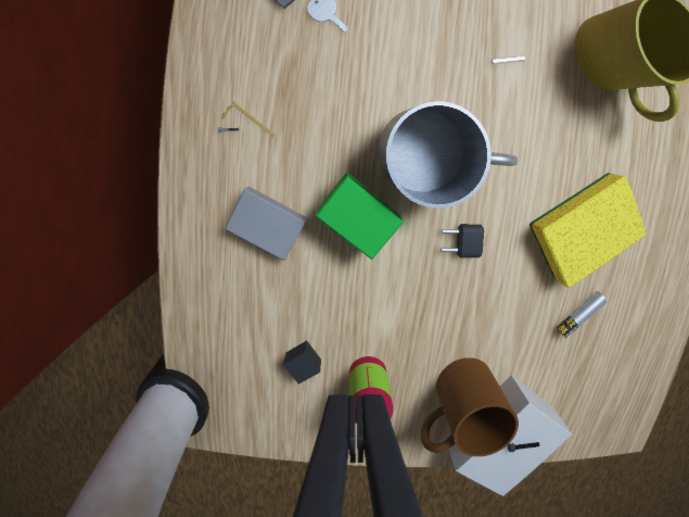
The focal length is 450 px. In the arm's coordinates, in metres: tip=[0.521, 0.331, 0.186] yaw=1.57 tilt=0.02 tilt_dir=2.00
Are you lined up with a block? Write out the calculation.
Block: pixel (359, 215)
Where the gripper would land: (348, 242)
Offset right in the picture ≈ 0.009 m
Offset up in the picture ≈ 0.036 m
Picture right, in the arm's axes = (cos(yaw), sin(yaw)) = (cos(1.57), sin(1.57)) = (0.001, 1.000)
Picture up, in the arm's axes = (-sin(yaw), cos(yaw)) = (-1.000, 0.001)
Move = offset right × picture right + offset up × picture up = 0.009 × (0.001, 1.000) + 0.036 × (-1.000, 0.001) = (-0.036, 0.009) m
New position = tip + move = (0.521, 0.331) + (-0.036, 0.009) = (0.485, 0.340) m
Length of the move = √((-0.036)² + 0.009²) = 0.037 m
Lined up (within 0.02 m)? 0.037 ≥ 0.02, so no
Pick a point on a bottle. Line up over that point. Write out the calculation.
Bottle: pixel (370, 380)
Where the gripper would land: (348, 242)
Offset right in the picture ≈ 0.019 m
Offset up in the picture ≈ -0.129 m
Picture right, in the arm's axes = (cos(yaw), sin(yaw)) = (cos(1.57), sin(1.57)) = (0.001, 1.000)
Picture up, in the arm's axes = (-sin(yaw), cos(yaw)) = (-1.000, 0.001)
Move = offset right × picture right + offset up × picture up = 0.019 × (0.001, 1.000) + (-0.129) × (-1.000, 0.001) = (0.129, 0.019) m
New position = tip + move = (0.521, 0.331) + (0.129, 0.019) = (0.650, 0.350) m
Length of the move = √(0.129² + 0.019²) = 0.130 m
Already lined up (within 0.02 m)? 0.130 ≥ 0.02, so no
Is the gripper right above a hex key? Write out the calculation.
Hex key: pixel (249, 115)
Where the gripper would land: (348, 242)
Offset right in the picture ≈ -0.095 m
Offset up in the picture ≈ 0.127 m
Picture right, in the arm's axes = (cos(yaw), sin(yaw)) = (cos(1.57), sin(1.57)) = (0.001, 1.000)
Picture up, in the arm's axes = (-sin(yaw), cos(yaw)) = (-1.000, 0.001)
Move = offset right × picture right + offset up × picture up = -0.095 × (0.001, 1.000) + 0.127 × (-1.000, 0.001) = (-0.127, -0.095) m
New position = tip + move = (0.521, 0.331) + (-0.127, -0.095) = (0.394, 0.236) m
Length of the move = √((-0.127)² + (-0.095)²) = 0.159 m
Lined up (within 0.02 m)? 0.159 ≥ 0.02, so no
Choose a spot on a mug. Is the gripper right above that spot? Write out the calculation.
Mug: pixel (437, 154)
Where the gripper would land: (348, 242)
Offset right in the picture ≈ 0.087 m
Offset up in the picture ≈ 0.088 m
Picture right, in the arm's axes = (cos(yaw), sin(yaw)) = (cos(1.57), sin(1.57)) = (0.001, 1.000)
Picture up, in the arm's axes = (-sin(yaw), cos(yaw)) = (-1.000, 0.001)
Move = offset right × picture right + offset up × picture up = 0.087 × (0.001, 1.000) + 0.088 × (-1.000, 0.001) = (-0.088, 0.087) m
New position = tip + move = (0.521, 0.331) + (-0.088, 0.087) = (0.433, 0.418) m
Length of the move = √((-0.088)² + 0.087²) = 0.124 m
Lined up (within 0.02 m)? 0.124 ≥ 0.02, so no
